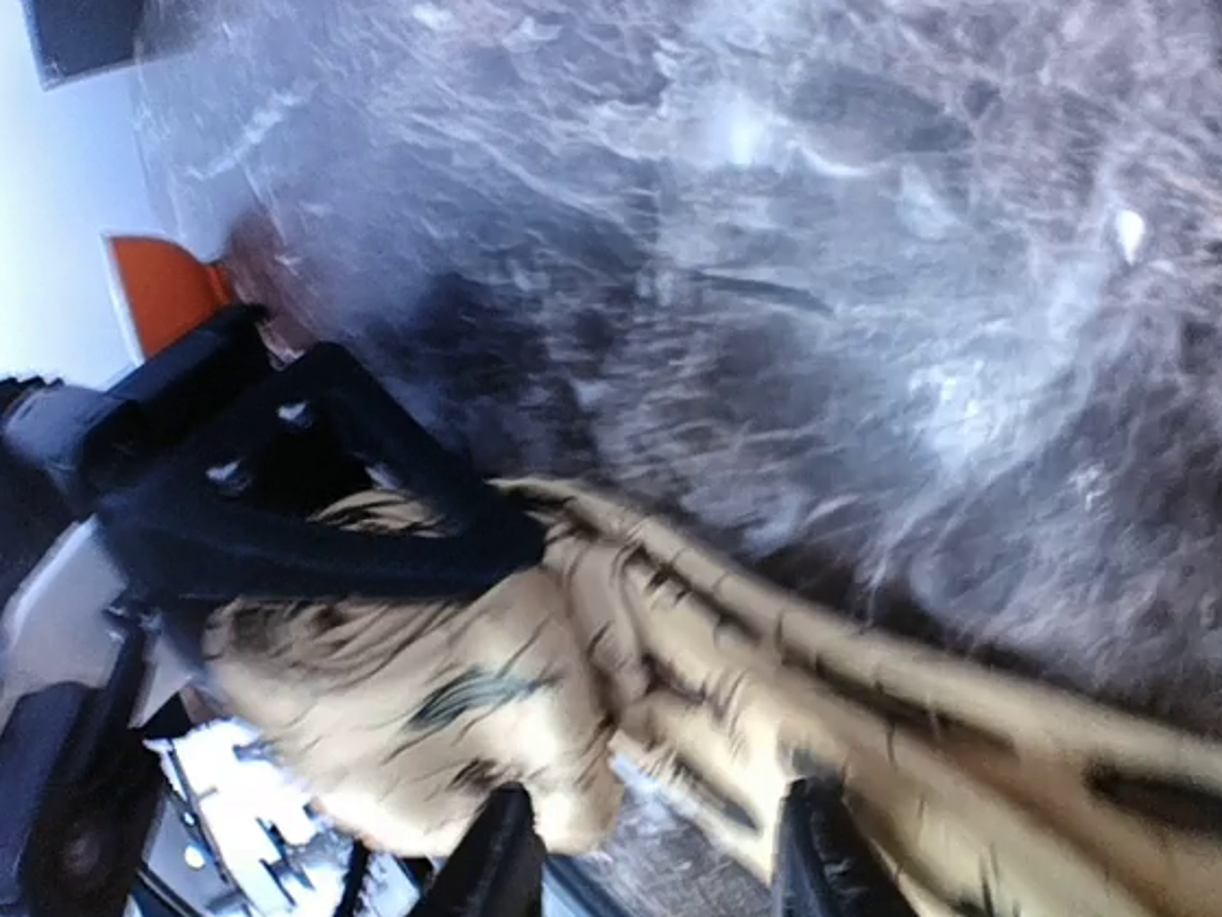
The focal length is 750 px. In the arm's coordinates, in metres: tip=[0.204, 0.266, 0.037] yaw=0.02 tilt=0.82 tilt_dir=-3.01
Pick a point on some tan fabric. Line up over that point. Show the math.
Tan fabric: pixel (1061, 822)
Going straight down, the gripper lands at: (782, 712)
Error right in the picture ≈ 0.043 m
Error up in the picture ≈ 0.023 m, ignoring height (the point only appears below the landing spot because of the viewpoint)
Picture right, in the arm's axes = (cos(yaw), sin(yaw)) = (cos(0.02), sin(0.02)) = (1.000, 0.020)
Picture up, in the arm's axes = (-sin(yaw), cos(yaw)) = (-0.020, 1.000)
Move = error right × picture right + error up × picture up = 0.043 × (1.000, 0.020) + 0.023 × (-0.020, 1.000) = (0.043, 0.024) m
Target = tip + move = (0.204, 0.266) + (0.043, 0.024) = (0.247, 0.290) m
Length of the move = √(0.043² + 0.024²) = 0.049 m
Lined up to begin with (within 0.02 m)? 0.049 ≥ 0.02, so no
